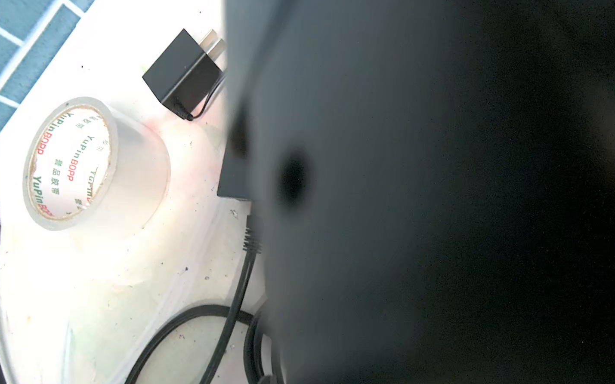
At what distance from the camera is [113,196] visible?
0.203m

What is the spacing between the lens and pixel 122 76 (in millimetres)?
286

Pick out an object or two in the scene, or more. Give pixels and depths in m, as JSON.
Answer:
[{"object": "small black power adapter", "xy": [184, 71], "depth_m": 0.222}]

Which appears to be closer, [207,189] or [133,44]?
[207,189]

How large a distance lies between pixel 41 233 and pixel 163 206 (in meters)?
0.138

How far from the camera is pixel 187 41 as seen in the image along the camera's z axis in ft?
0.743

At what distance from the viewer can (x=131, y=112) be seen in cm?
27.1

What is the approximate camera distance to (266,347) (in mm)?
179

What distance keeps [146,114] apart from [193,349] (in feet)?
0.612

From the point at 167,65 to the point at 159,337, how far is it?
18.6 cm

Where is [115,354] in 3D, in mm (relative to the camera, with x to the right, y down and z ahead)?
(-145, 115, 218)

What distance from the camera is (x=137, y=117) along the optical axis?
266mm

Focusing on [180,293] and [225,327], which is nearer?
[225,327]

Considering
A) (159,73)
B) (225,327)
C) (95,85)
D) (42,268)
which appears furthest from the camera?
(95,85)

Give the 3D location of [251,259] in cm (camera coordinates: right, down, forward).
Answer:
(-3.5, 4.1, 18.3)

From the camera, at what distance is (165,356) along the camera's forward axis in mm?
203

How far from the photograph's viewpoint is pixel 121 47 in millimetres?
297

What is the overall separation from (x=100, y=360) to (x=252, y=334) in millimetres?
139
